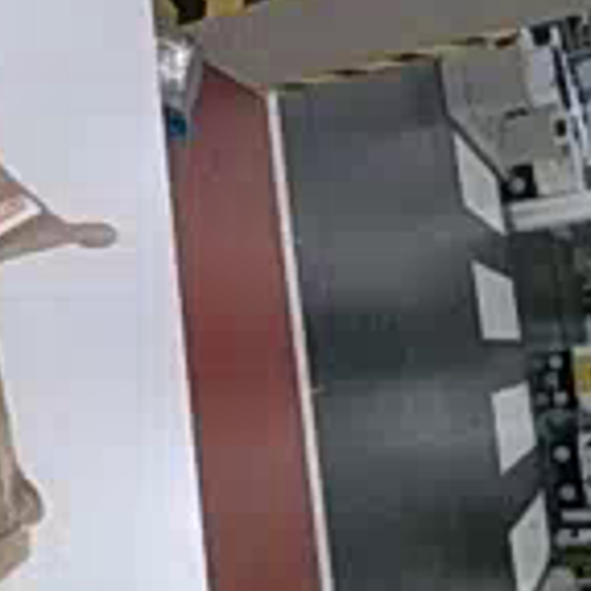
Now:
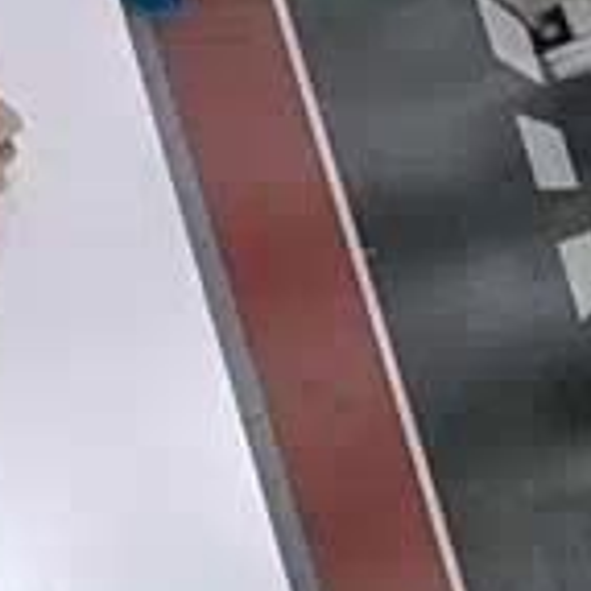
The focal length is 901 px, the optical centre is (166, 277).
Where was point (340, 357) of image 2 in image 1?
[272, 491]
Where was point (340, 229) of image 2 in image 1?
[293, 355]
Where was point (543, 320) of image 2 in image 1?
[466, 467]
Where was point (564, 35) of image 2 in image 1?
[530, 191]
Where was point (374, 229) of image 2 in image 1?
[324, 361]
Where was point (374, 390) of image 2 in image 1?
[297, 527]
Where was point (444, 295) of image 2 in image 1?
[378, 429]
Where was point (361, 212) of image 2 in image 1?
[315, 339]
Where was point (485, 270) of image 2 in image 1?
[421, 414]
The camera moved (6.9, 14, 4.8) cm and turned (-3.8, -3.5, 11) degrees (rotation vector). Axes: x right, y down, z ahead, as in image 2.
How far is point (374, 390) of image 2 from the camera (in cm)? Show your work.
In image 1: (297, 527)
Lens distortion: small
Corrected for the turn = (297, 527) rotated by (3.8, 3.5, -11) degrees = (391, 432)
Shift in y = 432 − 390 = 42 px
Pixels from centre = 432 − 277 = 155 px
Depth = (focal length × move down − pixels from centre × move ahead) / shift = (901 × 14 − 155 × 4.8) / 42 = (12614 − 744) / 42 = 11870 / 42 = 282.6 cm
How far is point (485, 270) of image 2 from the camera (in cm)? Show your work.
In image 1: (421, 414)
Lens distortion: small
Corrected for the turn = (421, 414) rotated by (3.8, 3.5, -11) degrees = (496, 299)
Shift in y = 299 − 270 = 29 px
Pixels from centre = 299 − 277 = 22 px
Depth = (focal length × move down − pixels from centre × move ahead) / shift = (901 × 14 − 22 × 4.8) / 29 = (12614 − 105.6) / 29 = 12508.4 / 29 = 431.3 cm
